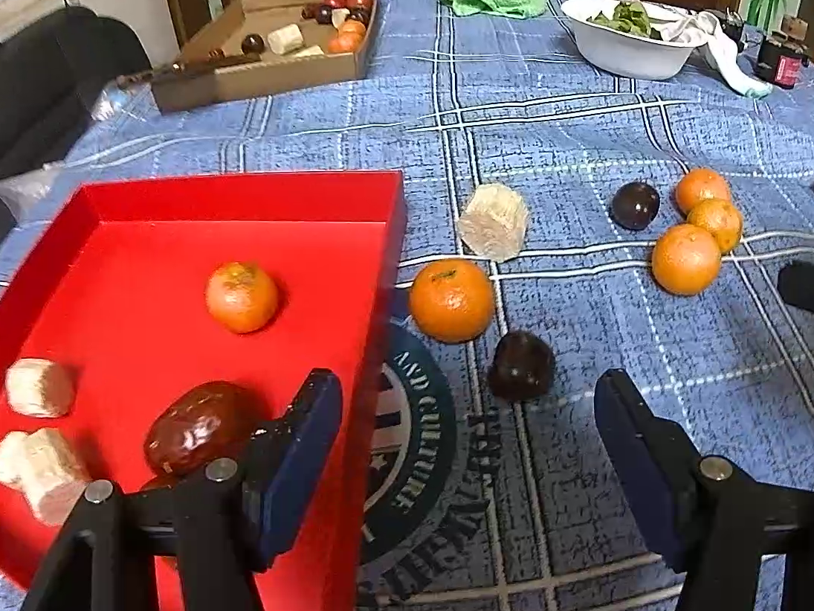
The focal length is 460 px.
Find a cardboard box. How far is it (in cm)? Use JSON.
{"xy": [266, 10], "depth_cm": 54.3}
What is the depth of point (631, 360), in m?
0.187
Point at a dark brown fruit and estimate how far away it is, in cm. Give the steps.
Position in the image: (522, 366)
Endpoints: (513, 399), (534, 334)
Size in the image = √((534 − 513)² + (399 − 334)²) = 68 px
True size ≈ 2.7 cm
Depth = focal length × true size / size in the image = 460 × 2.7 / 68 = 18.3 cm
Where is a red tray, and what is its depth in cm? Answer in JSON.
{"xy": [105, 299], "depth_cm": 20.1}
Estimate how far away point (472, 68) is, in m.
0.401
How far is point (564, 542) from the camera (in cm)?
13.3
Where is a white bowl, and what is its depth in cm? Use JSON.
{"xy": [625, 53], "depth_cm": 37.1}
